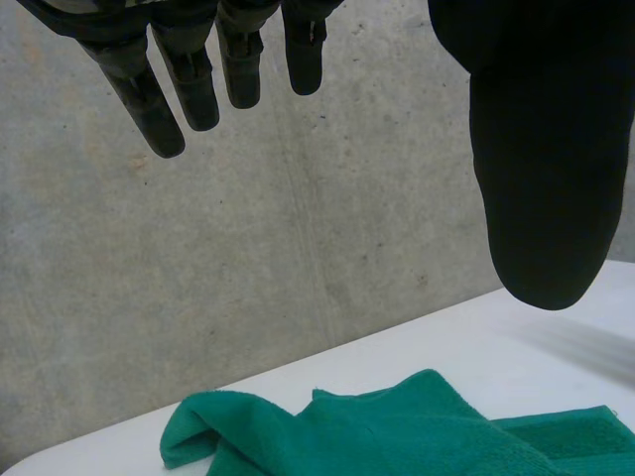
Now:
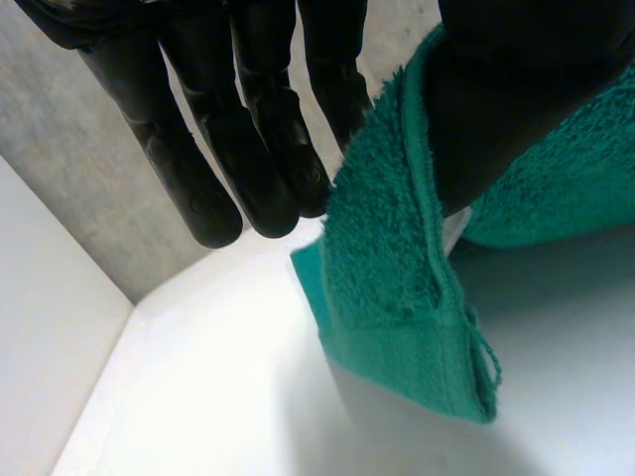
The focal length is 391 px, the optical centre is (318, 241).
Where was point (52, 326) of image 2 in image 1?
out of view
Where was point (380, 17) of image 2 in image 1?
[344, 242]
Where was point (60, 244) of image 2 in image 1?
out of view
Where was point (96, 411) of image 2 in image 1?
out of view
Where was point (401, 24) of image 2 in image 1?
[361, 252]
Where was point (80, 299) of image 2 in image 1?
out of view
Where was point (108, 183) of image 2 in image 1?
[31, 331]
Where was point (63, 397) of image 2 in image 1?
out of view
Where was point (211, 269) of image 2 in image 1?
[105, 455]
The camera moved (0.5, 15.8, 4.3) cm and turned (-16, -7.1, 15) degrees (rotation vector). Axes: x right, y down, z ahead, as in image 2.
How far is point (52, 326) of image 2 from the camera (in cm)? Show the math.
Match in image 1: out of view, so can't triangulate
Depth by eye ≈ 47.5 cm
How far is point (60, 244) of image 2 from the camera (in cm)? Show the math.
Match in image 1: out of view, so can't triangulate
Depth by eye ≈ 59.5 cm
